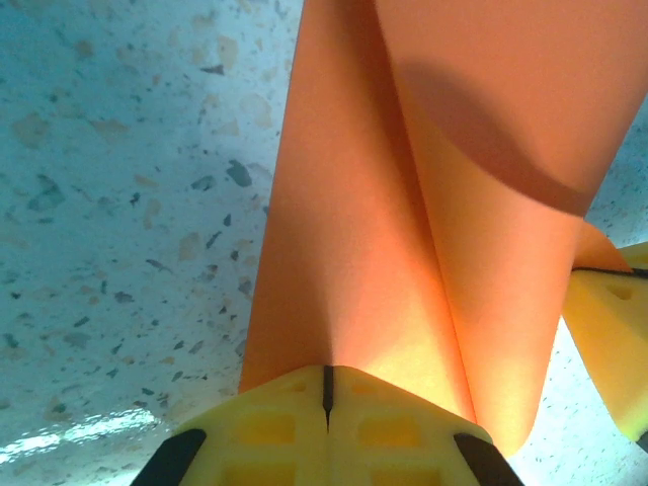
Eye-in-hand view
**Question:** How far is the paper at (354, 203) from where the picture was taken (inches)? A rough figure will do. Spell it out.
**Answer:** three inches

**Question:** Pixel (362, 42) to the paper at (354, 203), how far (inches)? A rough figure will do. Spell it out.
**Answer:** one inch

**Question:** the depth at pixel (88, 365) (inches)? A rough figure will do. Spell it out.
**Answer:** three inches

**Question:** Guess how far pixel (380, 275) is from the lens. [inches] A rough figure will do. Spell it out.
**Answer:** three inches

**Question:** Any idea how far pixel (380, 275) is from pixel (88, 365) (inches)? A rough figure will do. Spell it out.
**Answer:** two inches

